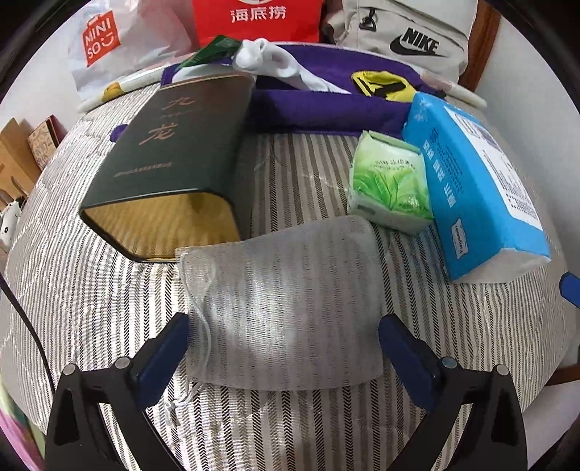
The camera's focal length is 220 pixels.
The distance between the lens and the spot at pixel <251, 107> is 0.11 meters.
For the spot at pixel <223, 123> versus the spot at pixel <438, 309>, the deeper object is the spot at pixel <438, 309>.
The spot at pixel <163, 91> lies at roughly 0.11 meters from the camera.
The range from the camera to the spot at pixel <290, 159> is 0.16 meters.
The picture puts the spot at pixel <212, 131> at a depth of 0.08 meters.
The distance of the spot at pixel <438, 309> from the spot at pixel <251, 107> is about 0.17 meters.
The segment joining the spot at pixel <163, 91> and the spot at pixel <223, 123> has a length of 0.08 meters.
